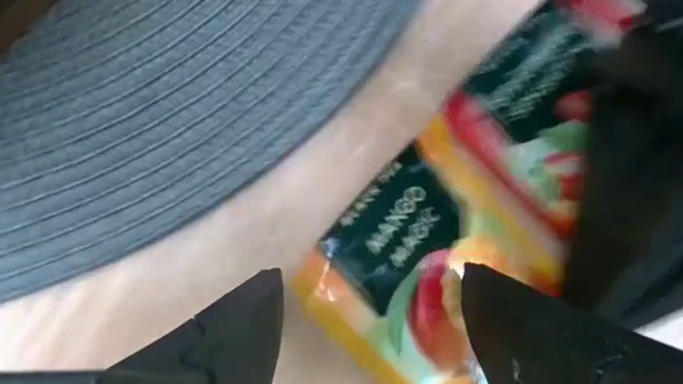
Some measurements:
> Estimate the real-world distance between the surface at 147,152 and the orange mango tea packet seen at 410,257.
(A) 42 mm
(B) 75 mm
(B) 75 mm
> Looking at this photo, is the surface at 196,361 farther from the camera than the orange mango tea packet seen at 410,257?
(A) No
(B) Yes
(A) No
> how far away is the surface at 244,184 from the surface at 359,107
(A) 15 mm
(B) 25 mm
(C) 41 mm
(C) 41 mm
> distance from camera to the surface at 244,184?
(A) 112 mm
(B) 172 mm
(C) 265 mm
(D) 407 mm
(A) 112 mm
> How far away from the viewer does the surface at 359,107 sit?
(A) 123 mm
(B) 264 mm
(A) 123 mm
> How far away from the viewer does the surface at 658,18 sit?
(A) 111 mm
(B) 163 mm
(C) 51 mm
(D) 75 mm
(A) 111 mm
